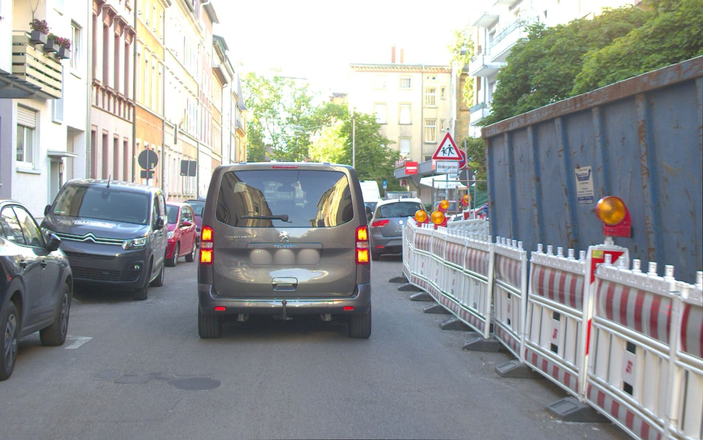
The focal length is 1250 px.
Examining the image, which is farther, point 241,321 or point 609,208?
point 241,321

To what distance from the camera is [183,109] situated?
6148 centimetres

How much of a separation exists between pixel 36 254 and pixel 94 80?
25.4 m

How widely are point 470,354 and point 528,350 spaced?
61.3 inches

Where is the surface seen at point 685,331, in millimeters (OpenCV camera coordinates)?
(1795, 614, 6703)

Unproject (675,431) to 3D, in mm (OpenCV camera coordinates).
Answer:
(1749, 1151, 6730)

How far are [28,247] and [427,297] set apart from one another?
916 centimetres

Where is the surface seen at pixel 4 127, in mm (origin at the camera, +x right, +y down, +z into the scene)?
(-6990, -1763, 25408)

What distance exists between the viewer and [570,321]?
10956mm

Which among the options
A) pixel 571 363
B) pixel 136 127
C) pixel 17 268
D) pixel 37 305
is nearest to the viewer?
pixel 571 363

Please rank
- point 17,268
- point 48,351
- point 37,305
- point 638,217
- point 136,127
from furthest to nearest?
point 136,127 > point 48,351 > point 37,305 > point 17,268 > point 638,217

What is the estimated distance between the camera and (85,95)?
34.2 meters

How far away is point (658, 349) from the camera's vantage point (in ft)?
24.1

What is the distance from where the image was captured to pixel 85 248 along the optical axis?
61.3ft

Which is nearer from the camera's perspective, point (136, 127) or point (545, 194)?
point (545, 194)

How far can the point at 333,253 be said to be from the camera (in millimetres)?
12523

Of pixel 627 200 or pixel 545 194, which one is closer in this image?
pixel 627 200

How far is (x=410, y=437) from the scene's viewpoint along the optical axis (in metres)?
7.92

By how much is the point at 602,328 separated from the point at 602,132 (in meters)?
1.56

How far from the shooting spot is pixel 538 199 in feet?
38.4

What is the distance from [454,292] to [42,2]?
17163mm

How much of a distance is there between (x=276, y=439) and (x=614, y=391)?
231 centimetres

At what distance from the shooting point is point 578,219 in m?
10.3
